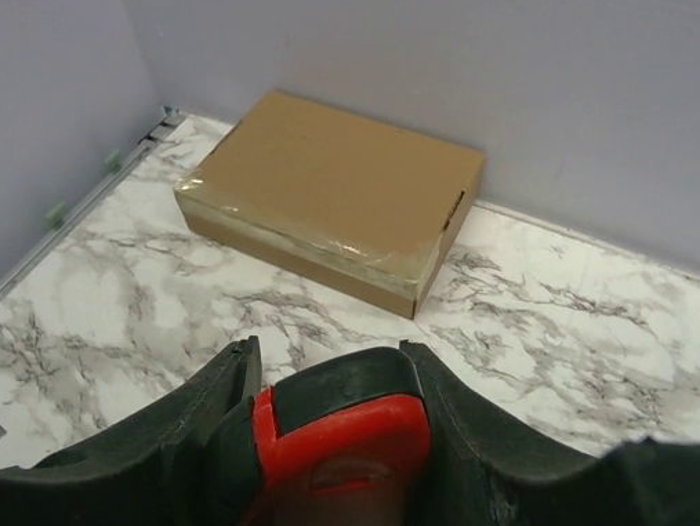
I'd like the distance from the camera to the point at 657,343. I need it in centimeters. ~49.0 cm
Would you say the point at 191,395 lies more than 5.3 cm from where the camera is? Yes
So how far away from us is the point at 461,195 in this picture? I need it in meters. ~0.526 m
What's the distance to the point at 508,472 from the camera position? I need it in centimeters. ~5.8 cm
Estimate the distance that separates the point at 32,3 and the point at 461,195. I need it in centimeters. ~46.1 cm
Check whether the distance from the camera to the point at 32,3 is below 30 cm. No
